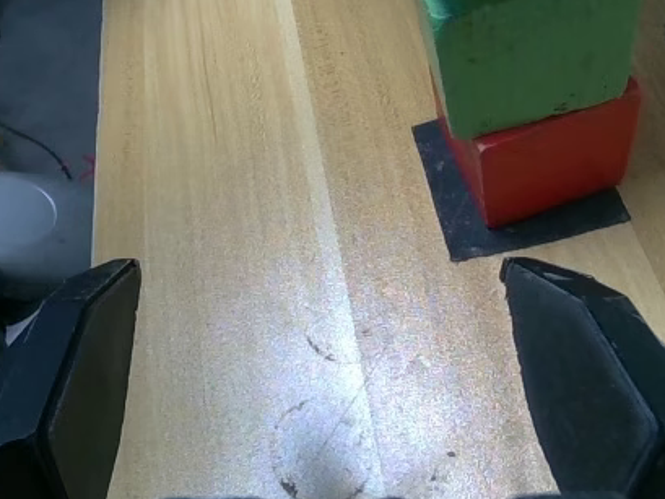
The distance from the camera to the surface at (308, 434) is 7 in.
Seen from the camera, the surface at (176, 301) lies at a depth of 8 in.
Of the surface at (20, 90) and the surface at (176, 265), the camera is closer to the surface at (176, 265).
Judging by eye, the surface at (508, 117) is 6 in from the camera.
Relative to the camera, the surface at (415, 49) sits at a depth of 9 in.
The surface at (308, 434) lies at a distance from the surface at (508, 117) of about 4 in.
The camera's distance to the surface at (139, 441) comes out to 7 in.
